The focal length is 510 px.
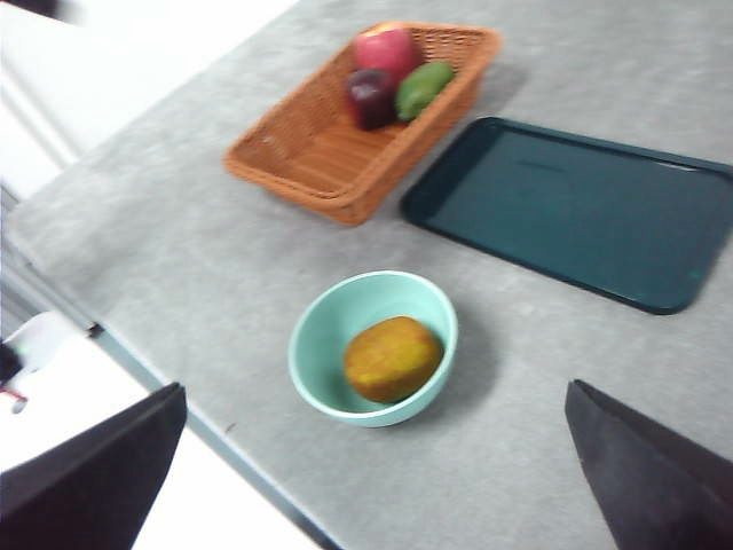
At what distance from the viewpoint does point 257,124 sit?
0.57 meters

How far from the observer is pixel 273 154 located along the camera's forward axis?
1.922ft

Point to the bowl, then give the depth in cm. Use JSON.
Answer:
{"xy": [333, 345], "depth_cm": 40.3}

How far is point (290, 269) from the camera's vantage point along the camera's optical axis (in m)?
0.51

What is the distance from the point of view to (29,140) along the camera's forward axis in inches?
50.73

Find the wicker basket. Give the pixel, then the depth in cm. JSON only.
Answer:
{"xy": [333, 150], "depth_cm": 59.8}

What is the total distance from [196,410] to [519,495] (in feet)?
0.86

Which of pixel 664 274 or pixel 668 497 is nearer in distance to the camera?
pixel 668 497

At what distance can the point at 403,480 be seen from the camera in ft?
1.15

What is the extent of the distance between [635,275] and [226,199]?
438 mm

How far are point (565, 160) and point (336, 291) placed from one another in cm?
26.2

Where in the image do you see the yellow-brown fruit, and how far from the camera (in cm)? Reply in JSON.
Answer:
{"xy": [392, 359], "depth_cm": 36.0}

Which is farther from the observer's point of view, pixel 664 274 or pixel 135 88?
pixel 135 88

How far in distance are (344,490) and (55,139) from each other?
1.34 metres

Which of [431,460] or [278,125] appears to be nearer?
[431,460]

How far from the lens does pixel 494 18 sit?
0.71m

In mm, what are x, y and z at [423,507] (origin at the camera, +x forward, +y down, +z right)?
(335, 151, 31)

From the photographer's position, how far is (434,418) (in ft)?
1.22

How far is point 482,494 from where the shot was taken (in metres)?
0.33

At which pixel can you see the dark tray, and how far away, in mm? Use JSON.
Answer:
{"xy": [573, 206], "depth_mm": 456}

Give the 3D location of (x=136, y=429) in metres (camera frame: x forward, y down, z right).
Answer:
(0.101, 0.030, -0.046)
